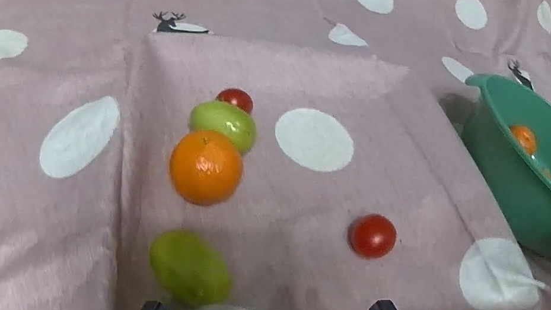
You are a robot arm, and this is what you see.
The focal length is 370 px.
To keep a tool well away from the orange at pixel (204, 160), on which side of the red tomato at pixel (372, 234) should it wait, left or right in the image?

right

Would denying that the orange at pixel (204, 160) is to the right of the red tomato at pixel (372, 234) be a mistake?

no

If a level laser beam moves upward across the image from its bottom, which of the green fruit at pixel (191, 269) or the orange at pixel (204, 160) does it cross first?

the green fruit

